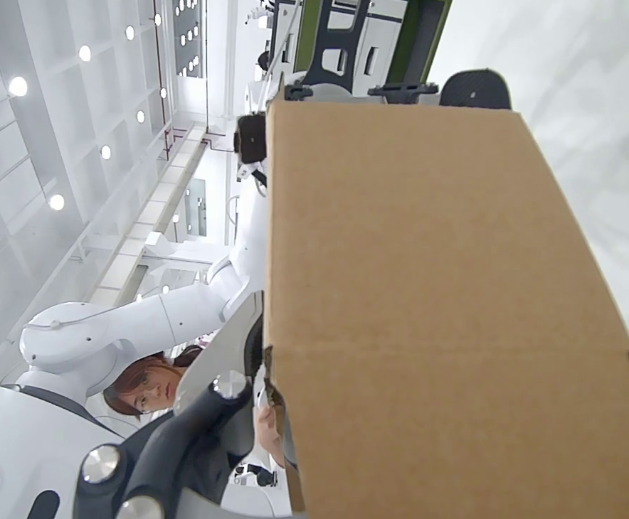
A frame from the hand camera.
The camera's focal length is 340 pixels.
**Using depth, how far is the spot at column 213, row 359 from the carton at pixel column 441, row 325? Measure in mm. Digits only.**
59

**What's the distance between the spot at column 61, row 55 and the spot at column 626, row 305? Measure in mm. Digits only.**
5859

**the camera and the spot at column 386, row 376 more than 100 millimetres apart?**
nope

**Which has the larger distance to the camera, the spot at column 213, row 359 or the spot at column 86, row 204?**
spot at column 86, row 204

